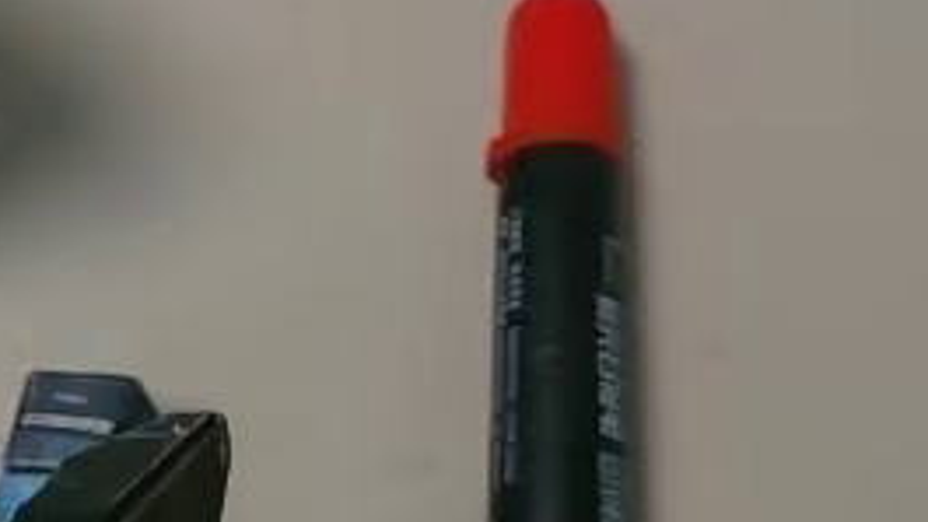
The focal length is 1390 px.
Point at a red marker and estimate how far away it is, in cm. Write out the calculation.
Location: (562, 425)
Opposite edges: (492, 421), (635, 423)
Size in pixels = sqrt((635 - 492)**2 + (423 - 421)**2) = 143 px
Physical size ~ 1.9 cm
Distance = focal length * physical size / size in pixels = 1390 * 1.9 / 143 = 18.5 cm
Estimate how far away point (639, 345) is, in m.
0.197
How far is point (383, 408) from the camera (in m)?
0.194
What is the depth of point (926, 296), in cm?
19.9
